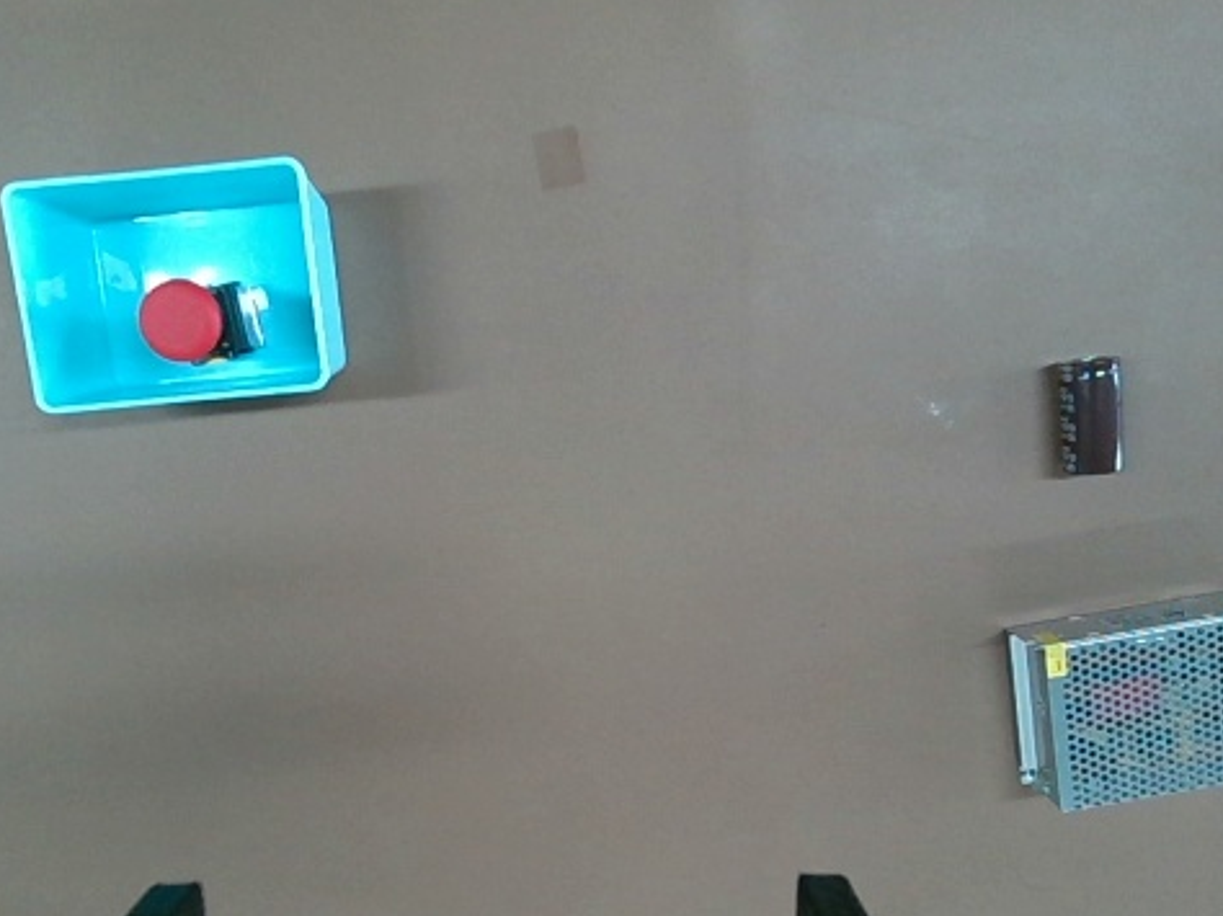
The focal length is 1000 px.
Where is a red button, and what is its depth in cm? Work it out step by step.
Position in the image: (181, 318)
Opposite edges: (140, 319), (223, 319)
Size in pixels = 223 - 140 = 83 px
Actual size ~ 3.8 cm
Distance from the camera = focal length * actual size / size in pixels = 1000 * 3.8 / 83 = 45.8 cm
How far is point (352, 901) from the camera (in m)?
0.608
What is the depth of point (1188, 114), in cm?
52.5
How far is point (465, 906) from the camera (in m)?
0.608
